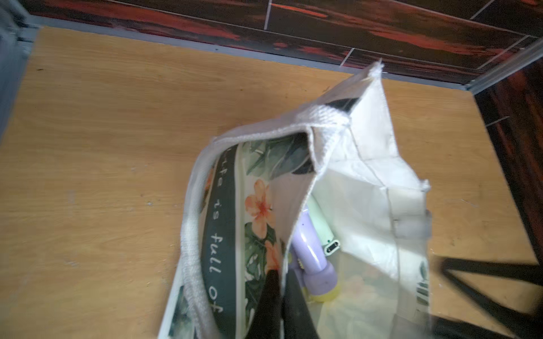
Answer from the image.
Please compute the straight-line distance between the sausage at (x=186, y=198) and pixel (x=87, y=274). I don't see any sausage in this image.
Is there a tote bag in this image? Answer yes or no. Yes.
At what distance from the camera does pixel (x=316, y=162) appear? 8.3 centimetres.
